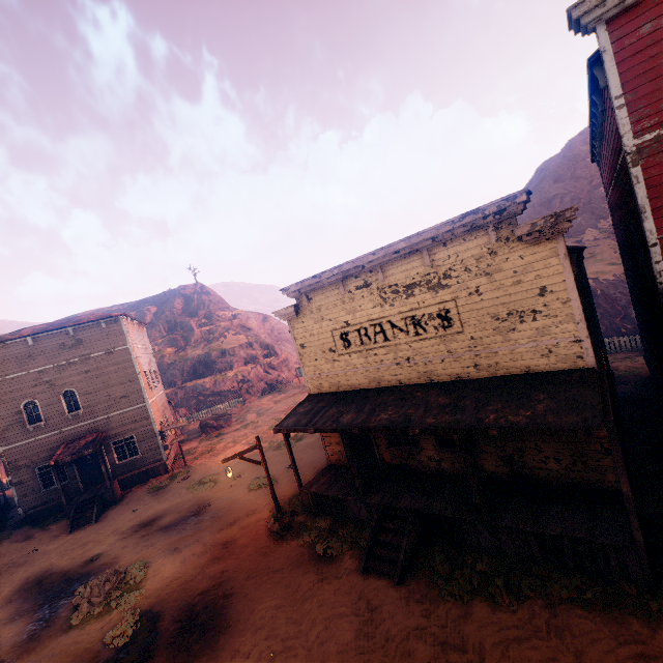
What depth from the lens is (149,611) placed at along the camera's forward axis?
10266mm

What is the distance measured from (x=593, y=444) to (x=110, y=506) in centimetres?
2382

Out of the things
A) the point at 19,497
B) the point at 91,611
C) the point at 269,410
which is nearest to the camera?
the point at 91,611

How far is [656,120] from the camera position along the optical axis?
268 inches

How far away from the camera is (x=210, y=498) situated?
55.6 ft

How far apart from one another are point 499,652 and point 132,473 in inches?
881

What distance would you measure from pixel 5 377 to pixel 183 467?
462 inches

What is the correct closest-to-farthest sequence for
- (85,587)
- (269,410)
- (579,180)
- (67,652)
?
(67,652) → (85,587) → (269,410) → (579,180)

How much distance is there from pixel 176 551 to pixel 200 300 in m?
56.5

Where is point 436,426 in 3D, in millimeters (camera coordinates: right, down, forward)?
(2733, 2464, 8617)

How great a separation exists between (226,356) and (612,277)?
4244 cm

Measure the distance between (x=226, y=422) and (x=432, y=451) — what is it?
24197 millimetres

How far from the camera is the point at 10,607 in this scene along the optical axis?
12398 mm

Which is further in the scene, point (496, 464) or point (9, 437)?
point (9, 437)

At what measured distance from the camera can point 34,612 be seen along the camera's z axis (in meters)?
11.7

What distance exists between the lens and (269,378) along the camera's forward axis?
43.2 m

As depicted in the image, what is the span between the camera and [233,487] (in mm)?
17484

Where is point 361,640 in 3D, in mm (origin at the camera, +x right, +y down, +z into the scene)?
(668, 7000, 7504)

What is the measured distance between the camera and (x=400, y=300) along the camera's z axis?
1102 cm

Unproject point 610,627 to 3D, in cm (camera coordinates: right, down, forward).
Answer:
(539, 571, 639)

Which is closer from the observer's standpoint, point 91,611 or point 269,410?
point 91,611

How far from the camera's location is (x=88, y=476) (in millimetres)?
23859
